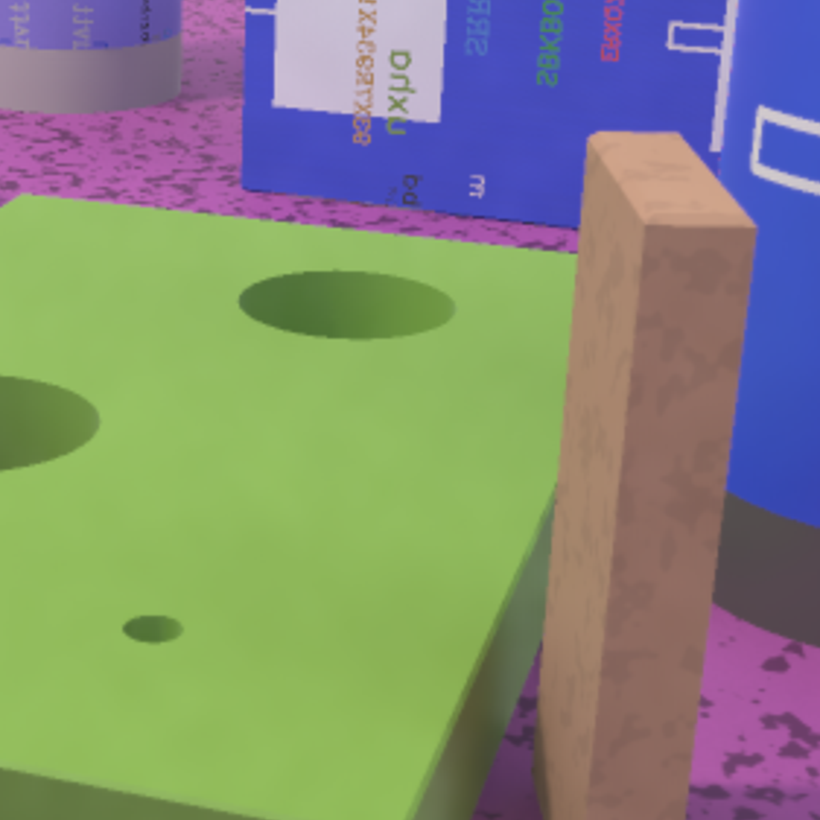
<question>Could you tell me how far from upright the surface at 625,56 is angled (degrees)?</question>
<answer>0</answer>
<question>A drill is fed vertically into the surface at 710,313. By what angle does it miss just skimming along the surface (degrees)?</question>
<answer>0</answer>
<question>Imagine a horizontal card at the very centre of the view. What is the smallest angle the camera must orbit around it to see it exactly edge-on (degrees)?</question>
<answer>21</answer>
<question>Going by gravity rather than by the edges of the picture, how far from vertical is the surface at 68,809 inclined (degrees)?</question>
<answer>0</answer>
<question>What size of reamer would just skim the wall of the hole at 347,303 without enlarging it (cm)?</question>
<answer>3</answer>
